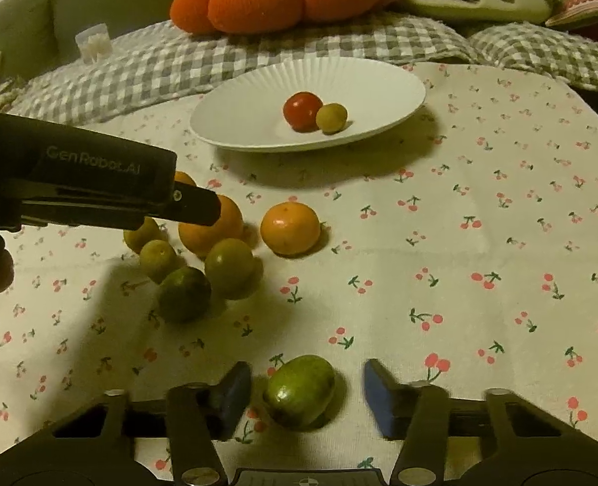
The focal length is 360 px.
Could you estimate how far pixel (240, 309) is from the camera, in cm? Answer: Its depth is about 20.1 centimetres.
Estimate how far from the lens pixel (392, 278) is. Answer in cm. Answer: About 20.0 centimetres.
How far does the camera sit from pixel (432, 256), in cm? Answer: 20.6 centimetres from the camera.
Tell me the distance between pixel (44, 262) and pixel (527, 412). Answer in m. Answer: Close to 0.349 metres.
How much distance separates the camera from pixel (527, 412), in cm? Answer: Depth: 6.9 centimetres.
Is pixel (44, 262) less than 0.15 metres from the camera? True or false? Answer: false
